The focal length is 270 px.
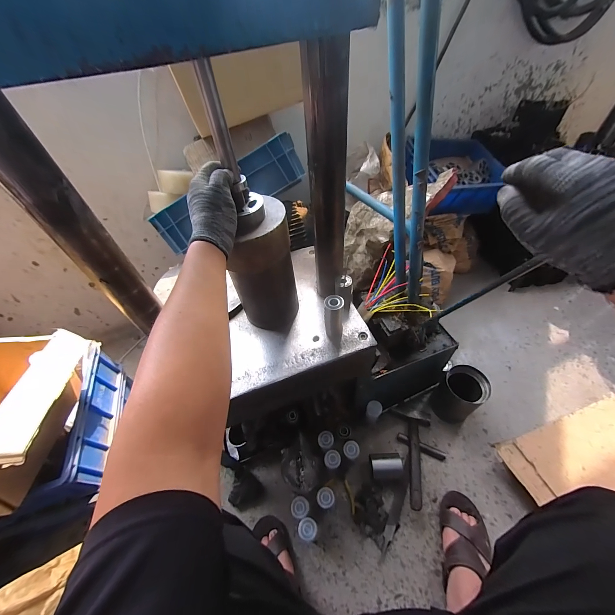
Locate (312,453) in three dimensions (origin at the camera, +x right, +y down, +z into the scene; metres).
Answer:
(0.015, 0.439, 0.805)

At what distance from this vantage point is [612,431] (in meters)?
0.73

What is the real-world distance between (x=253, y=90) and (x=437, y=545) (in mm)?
1238

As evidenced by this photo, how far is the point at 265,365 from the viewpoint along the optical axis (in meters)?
0.57

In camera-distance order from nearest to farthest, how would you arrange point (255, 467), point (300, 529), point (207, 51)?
point (207, 51) < point (300, 529) < point (255, 467)

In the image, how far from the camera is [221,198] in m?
0.36

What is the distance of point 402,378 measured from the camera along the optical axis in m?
0.87

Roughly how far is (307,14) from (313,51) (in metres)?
0.07

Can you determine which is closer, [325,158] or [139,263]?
[325,158]

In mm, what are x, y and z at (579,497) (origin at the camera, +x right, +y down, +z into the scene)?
(379, 265, 373)

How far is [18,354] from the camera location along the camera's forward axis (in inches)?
26.64

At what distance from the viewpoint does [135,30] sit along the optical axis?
22.6cm

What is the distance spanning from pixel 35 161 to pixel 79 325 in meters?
1.04

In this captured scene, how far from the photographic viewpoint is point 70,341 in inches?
25.82

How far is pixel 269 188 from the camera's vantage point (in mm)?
732

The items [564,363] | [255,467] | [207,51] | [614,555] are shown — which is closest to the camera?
[207,51]

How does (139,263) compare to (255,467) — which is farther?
(139,263)

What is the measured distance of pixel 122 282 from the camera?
45.6 cm

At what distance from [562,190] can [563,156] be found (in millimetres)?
47

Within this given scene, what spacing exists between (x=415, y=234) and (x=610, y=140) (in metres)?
1.11

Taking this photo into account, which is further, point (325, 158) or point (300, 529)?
point (300, 529)

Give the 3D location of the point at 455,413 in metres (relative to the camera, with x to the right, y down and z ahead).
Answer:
(0.471, 0.339, 0.853)

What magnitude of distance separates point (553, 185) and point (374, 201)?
503 mm
